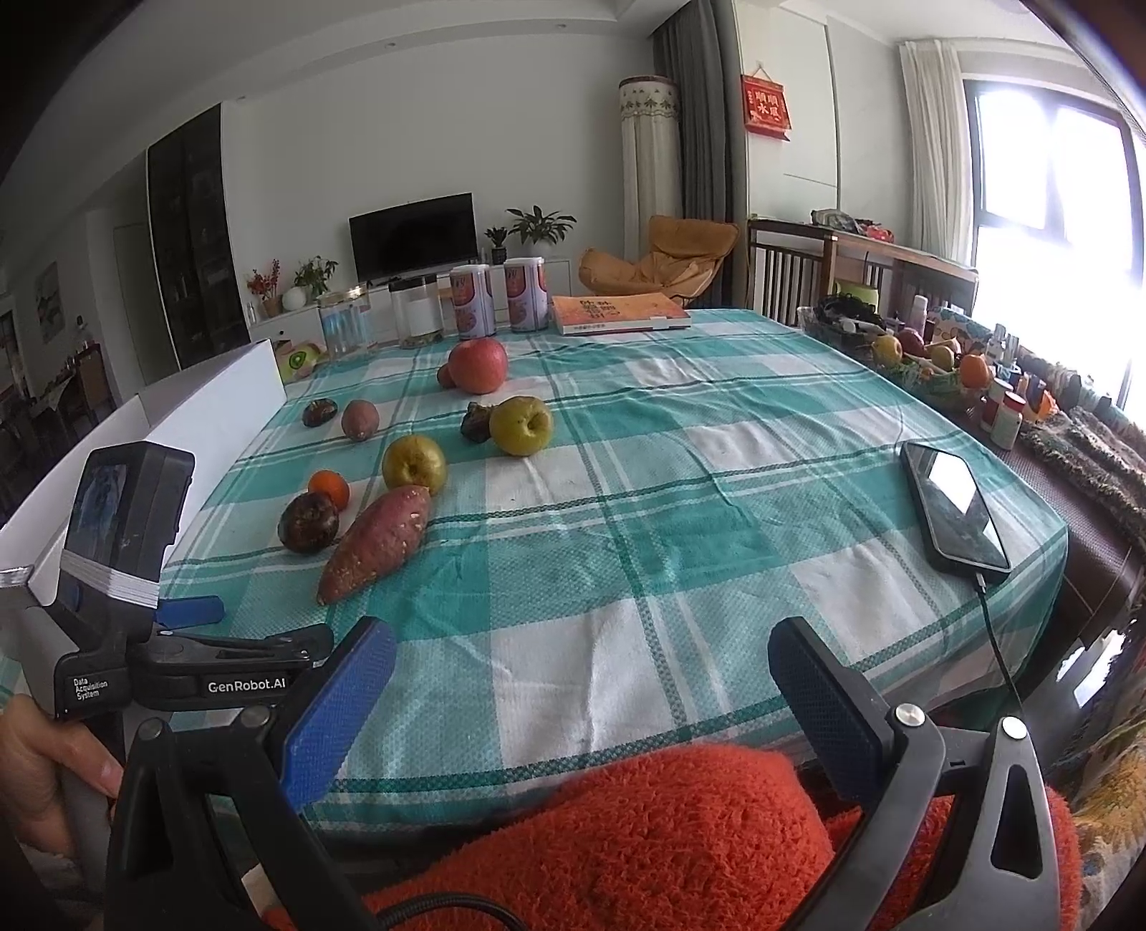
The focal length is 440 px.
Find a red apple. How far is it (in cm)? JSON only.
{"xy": [479, 363], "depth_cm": 44.3}
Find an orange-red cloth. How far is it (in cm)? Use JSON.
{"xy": [686, 838], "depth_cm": 9.7}
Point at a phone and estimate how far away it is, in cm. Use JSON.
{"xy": [952, 505], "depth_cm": 25.0}
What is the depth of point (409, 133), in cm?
203.9
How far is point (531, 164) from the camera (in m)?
2.349
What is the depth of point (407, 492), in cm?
25.9
